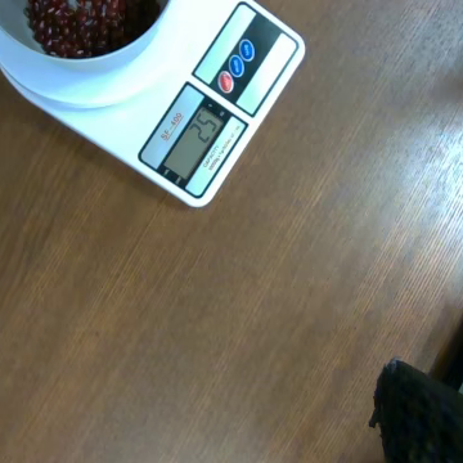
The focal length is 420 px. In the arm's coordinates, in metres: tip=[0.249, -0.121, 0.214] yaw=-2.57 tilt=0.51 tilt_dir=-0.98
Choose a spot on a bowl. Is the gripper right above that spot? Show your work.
Bowl: at (86, 64)
Where the gripper would land: (189, 293)
Error right in the picture ≈ -0.064 m
Error up in the picture ≈ 0.144 m
Picture right, in the arm's axes = (cos(yaw), sin(yaw)) = (cos(-2.57), sin(-2.57)) = (-0.841, -0.541)
Picture up, in the arm's axes = (-sin(yaw), cos(yaw)) = (0.541, -0.841)
Move = error right × picture right + error up × picture up = -0.064 × (-0.841, -0.541) + 0.144 × (0.541, -0.841) = (0.132, -0.086) m
New position = tip + move = (0.249, -0.121) + (0.132, -0.086) = (0.381, -0.207) m
Length of the move = √(0.132² + (-0.086)²) = 0.158 m
Lined up (within 0.02 m)? 0.158 ≥ 0.02, so no
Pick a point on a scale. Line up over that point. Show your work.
Scale: at (169, 109)
Where the gripper would land: (189, 293)
Error right in the picture ≈ -0.017 m
Error up in the picture ≈ 0.135 m
Picture right, in the arm's axes = (cos(yaw), sin(yaw)) = (cos(-2.57), sin(-2.57)) = (-0.841, -0.541)
Picture up, in the arm's axes = (-sin(yaw), cos(yaw)) = (0.541, -0.841)
Move = error right × picture right + error up × picture up = -0.017 × (-0.841, -0.541) + 0.135 × (0.541, -0.841) = (0.087, -0.104) m
New position = tip + move = (0.249, -0.121) + (0.087, -0.104) = (0.336, -0.225) m
Length of the move = √(0.087² + (-0.104)²) = 0.136 m
Already lined up (within 0.02 m)? 0.136 ≥ 0.02, so no
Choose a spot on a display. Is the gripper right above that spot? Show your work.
Display: at (206, 124)
Where the gripper would land: (189, 293)
Error right in the picture ≈ 0.010 m
Error up in the picture ≈ 0.125 m
Picture right, in the arm's axes = (cos(yaw), sin(yaw)) = (cos(-2.57), sin(-2.57)) = (-0.841, -0.541)
Picture up, in the arm's axes = (-sin(yaw), cos(yaw)) = (0.541, -0.841)
Move = error right × picture right + error up × picture up = 0.010 × (-0.841, -0.541) + 0.125 × (0.541, -0.841) = (0.059, -0.111) m
New position = tip + move = (0.249, -0.121) + (0.059, -0.111) = (0.308, -0.232) m
Length of the move = √(0.059² + (-0.111)²) = 0.126 m
Lined up (within 0.02 m)? 0.126 ≥ 0.02, so no
